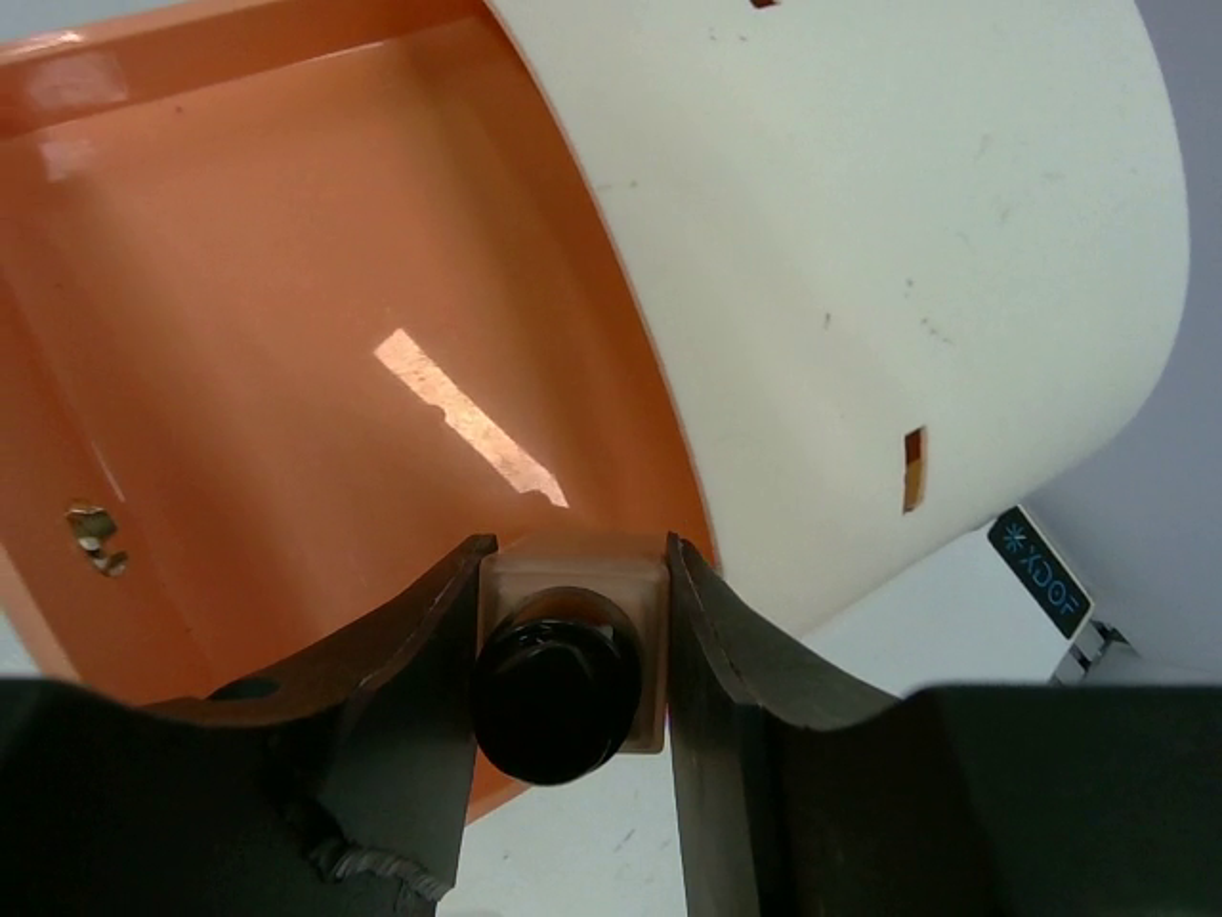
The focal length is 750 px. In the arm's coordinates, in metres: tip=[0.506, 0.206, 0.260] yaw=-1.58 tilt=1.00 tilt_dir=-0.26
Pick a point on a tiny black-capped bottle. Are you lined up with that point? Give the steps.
Tiny black-capped bottle: pixel (568, 675)
Spot straight below the gripper: (579, 553)
Offset right in the image ~ -0.017 m
Offset up in the image ~ -0.014 m
Image right, in the arm's axes = (cos(yaw), sin(yaw)) = (cos(-1.58), sin(-1.58)) = (-0.009, -1.000)
Image up, in the arm's axes = (-sin(yaw), cos(yaw)) = (1.000, -0.009)
Move = offset right * image right + offset up * image up = -0.017 * (-0.009, -1.000) + (-0.014) * (1.000, -0.009) = (-0.014, 0.017) m
Target = tip + move = (0.506, 0.206) + (-0.014, 0.017) = (0.492, 0.223) m
Length of the move = sqrt((-0.014)**2 + 0.017**2) = 0.022 m
Lined up (within 0.02 m)? 0.022 >= 0.02, so no
